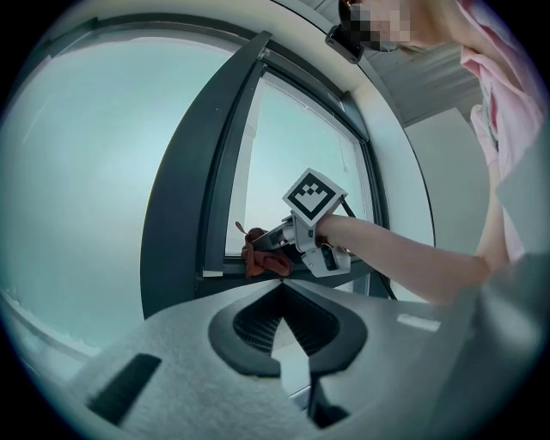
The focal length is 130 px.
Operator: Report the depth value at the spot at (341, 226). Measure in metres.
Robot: Estimated at 0.18 m.
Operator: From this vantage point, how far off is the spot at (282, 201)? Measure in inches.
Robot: About 15 in from the camera.
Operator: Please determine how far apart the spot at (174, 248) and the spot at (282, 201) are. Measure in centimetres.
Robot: Straight line: 30 cm.
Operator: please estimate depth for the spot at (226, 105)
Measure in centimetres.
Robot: I'd say 21 cm.
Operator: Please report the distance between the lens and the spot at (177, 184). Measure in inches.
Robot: About 6 in.
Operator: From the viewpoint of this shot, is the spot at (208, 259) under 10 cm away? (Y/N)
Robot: N.
